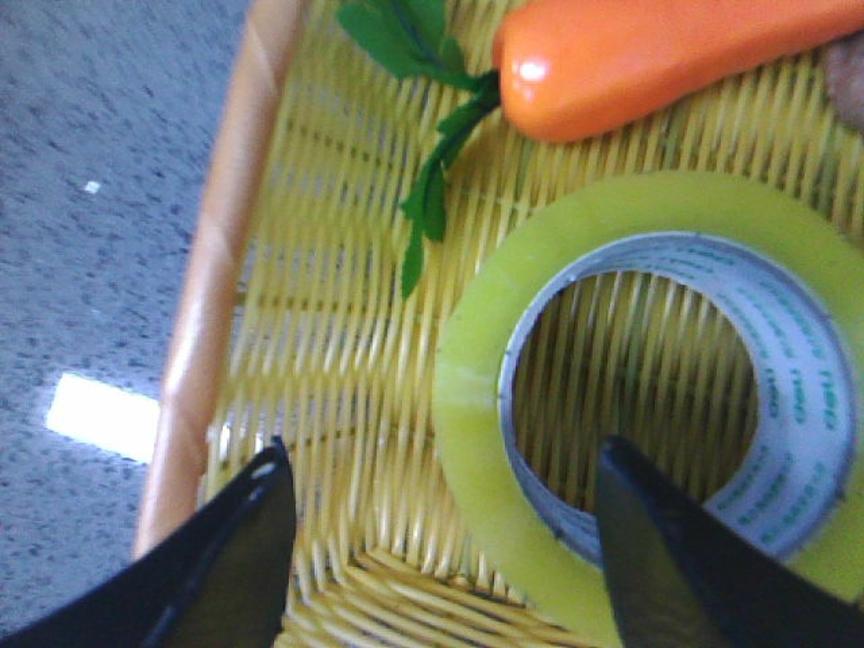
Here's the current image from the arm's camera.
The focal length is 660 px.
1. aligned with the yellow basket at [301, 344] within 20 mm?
no
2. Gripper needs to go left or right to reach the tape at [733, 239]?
right
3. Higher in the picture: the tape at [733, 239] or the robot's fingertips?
the tape at [733, 239]
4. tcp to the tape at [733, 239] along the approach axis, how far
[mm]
about 51 mm
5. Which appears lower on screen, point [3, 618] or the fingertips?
point [3, 618]
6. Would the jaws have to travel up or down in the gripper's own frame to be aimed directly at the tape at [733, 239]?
up
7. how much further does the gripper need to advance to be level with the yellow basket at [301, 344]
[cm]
about 6.7 cm
